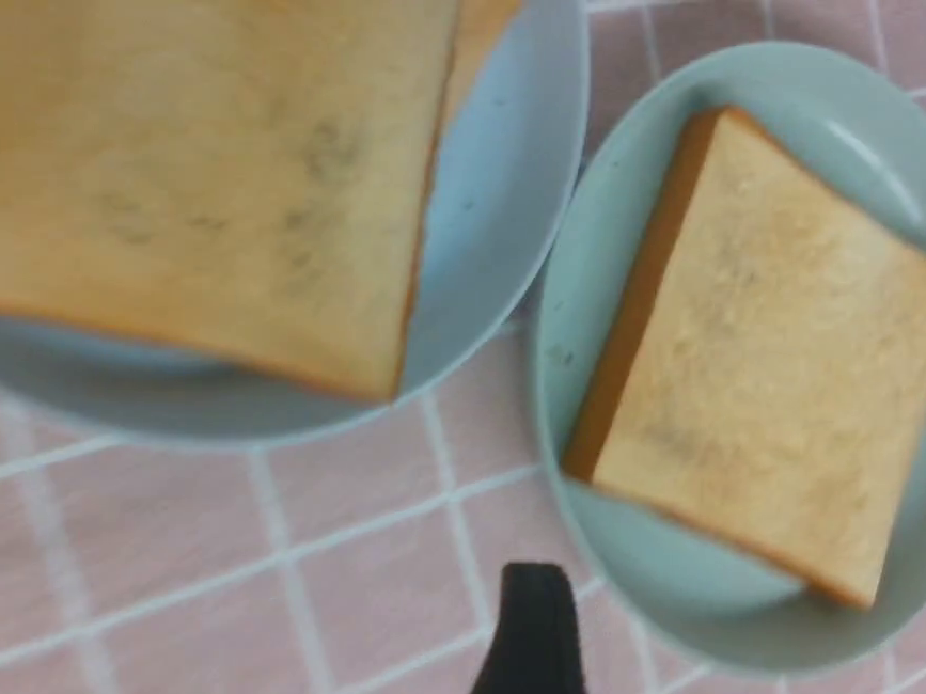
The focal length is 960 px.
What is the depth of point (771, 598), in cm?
30.3
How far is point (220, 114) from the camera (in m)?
0.170
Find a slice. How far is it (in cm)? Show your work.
Position in the image: (753, 412)
Edges: (715, 536), (839, 198)
Size in pixels = √((839 - 715)² + (536 - 198)²) = 360 px
Real size ≈ 10.7 cm
Depth = focal length × real size / size in pixels = 960 × 10.7 / 360 = 28.5 cm
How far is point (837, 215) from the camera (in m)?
0.286
